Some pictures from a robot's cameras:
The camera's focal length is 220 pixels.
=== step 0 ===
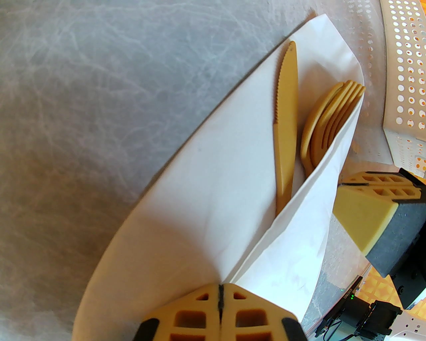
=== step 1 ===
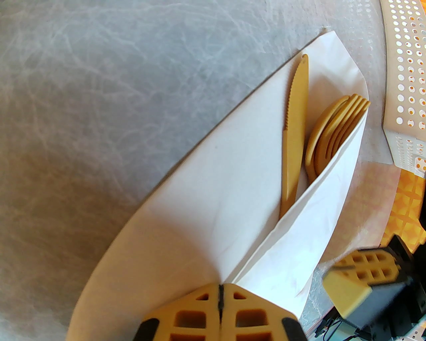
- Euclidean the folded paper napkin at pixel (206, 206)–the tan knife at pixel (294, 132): 0.05 m.
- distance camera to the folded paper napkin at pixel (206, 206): 0.07 m.
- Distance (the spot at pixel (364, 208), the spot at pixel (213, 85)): 0.24 m.
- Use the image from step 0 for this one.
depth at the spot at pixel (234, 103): 0.07 m.
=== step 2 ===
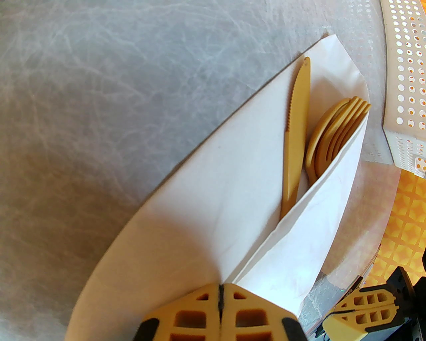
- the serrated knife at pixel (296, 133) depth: 0.09 m.
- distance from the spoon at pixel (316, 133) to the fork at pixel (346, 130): 0.02 m.
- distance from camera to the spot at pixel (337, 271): 0.22 m.
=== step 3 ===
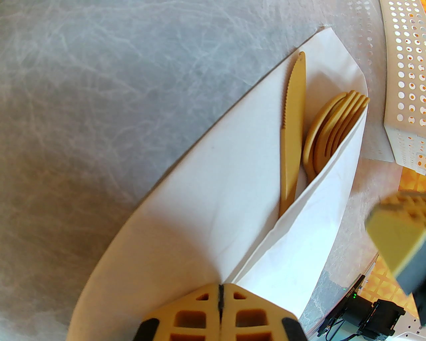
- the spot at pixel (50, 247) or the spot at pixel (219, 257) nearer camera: The spot at pixel (50, 247).
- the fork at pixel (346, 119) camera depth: 0.09 m.
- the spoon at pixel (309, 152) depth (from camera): 0.10 m.
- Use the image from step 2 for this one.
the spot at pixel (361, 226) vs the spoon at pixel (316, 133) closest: The spoon at pixel (316, 133).
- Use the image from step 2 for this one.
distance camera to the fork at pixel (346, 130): 0.10 m.
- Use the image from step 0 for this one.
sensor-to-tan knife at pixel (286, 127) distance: 0.09 m.
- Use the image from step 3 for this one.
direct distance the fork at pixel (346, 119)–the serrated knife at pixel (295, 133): 0.03 m.
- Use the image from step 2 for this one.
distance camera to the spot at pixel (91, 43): 0.04 m.
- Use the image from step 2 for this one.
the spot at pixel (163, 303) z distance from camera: 0.08 m.
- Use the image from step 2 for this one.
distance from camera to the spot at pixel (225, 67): 0.07 m.
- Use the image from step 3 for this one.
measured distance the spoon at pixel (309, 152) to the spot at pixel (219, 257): 0.06 m.
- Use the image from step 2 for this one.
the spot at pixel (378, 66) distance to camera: 0.16 m.
